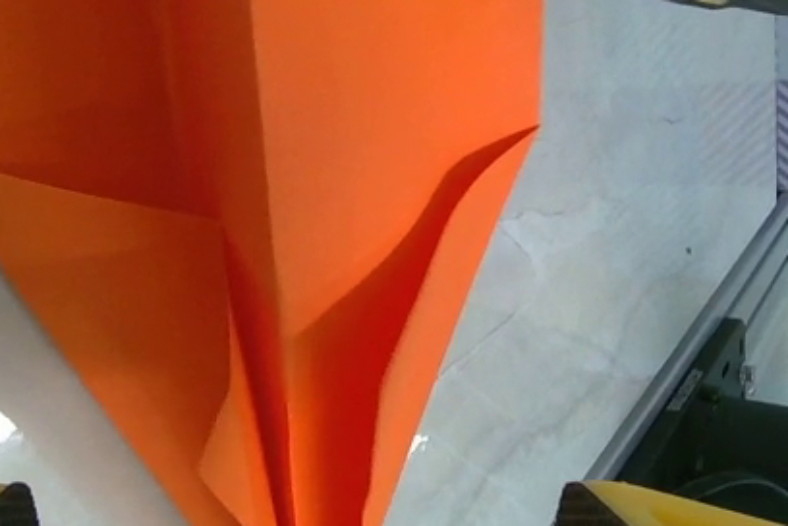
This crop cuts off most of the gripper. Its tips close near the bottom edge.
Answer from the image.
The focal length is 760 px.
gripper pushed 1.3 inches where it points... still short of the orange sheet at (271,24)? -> Yes.
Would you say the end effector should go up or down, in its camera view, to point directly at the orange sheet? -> Up.
